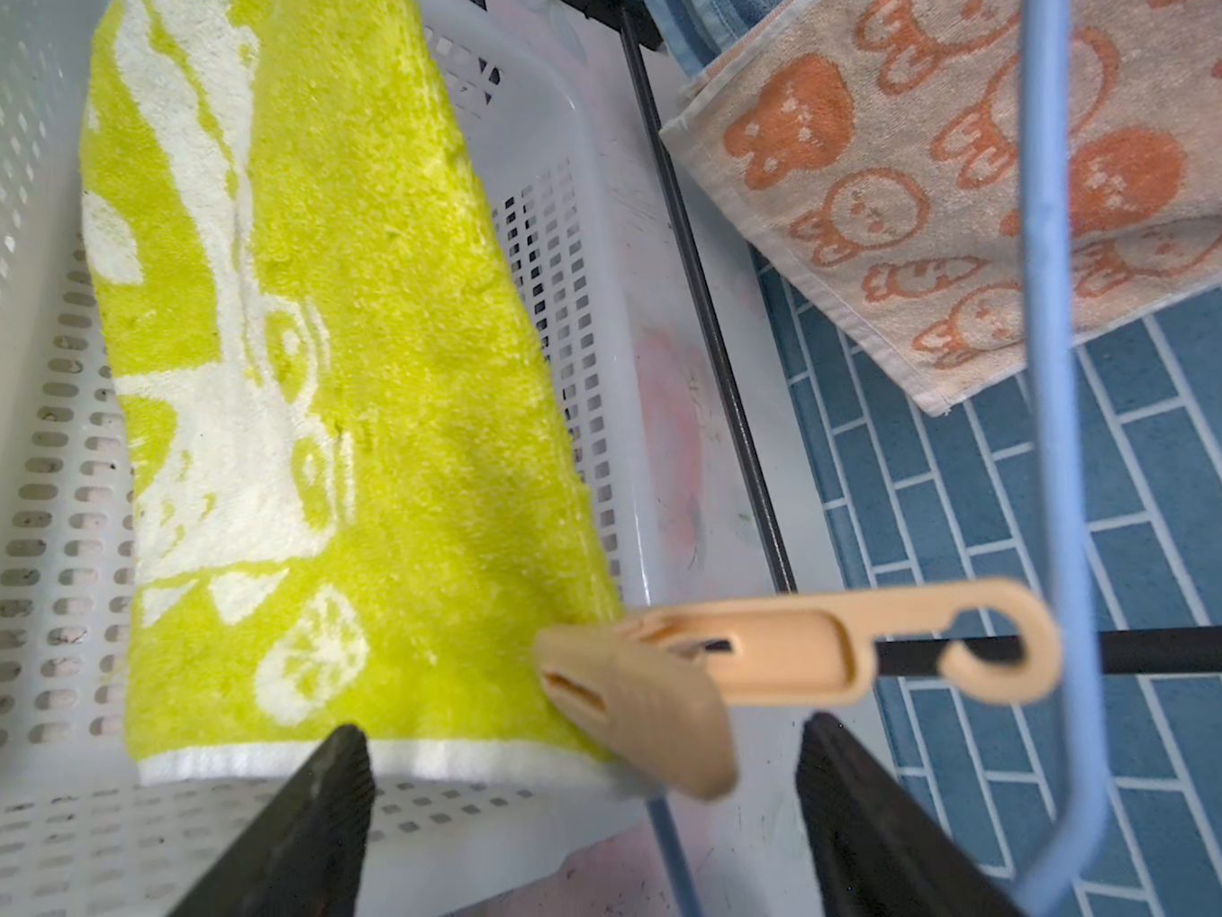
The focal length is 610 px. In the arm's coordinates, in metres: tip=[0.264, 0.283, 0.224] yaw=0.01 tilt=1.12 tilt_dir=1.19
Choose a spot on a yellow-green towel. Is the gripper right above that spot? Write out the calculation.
Yellow-green towel: at (366, 540)
Where the gripper would land: (363, 749)
Error right in the picture ≈ -0.005 m
Error up in the picture ≈ 0.050 m
Picture right, in the arm's axes = (cos(yaw), sin(yaw)) = (cos(0.01), sin(0.01)) = (1.000, 0.010)
Picture up, in the arm's axes = (-sin(yaw), cos(yaw)) = (-0.010, 1.000)
Move = error right × picture right + error up × picture up = -0.005 × (1.000, 0.010) + 0.050 × (-0.010, 1.000) = (-0.005, 0.050) m
New position = tip + move = (0.264, 0.283) + (-0.005, 0.050) = (0.259, 0.333) m
Distance to move = √((-0.005)² + 0.050²) = 0.050 m
Lined up (within 0.02 m)? 0.050 ≥ 0.02, so no
